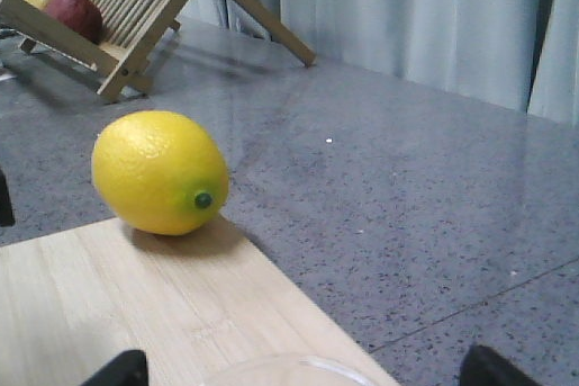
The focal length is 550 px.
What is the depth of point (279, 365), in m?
0.213
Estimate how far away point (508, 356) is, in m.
0.240
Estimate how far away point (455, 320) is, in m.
0.263
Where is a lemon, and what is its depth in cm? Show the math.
Position in the image: (159, 168)
Opposite edges: (122, 116), (197, 228)
Span in pixels = √((197 - 122)² + (228 - 116)²) = 135 px
Physical span ≈ 7.1 cm
Depth = focal length · physical span / span in pixels = 550 · 7.1 / 135 = 28.9 cm
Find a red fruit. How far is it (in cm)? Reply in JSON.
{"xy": [69, 6], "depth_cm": 69.4}
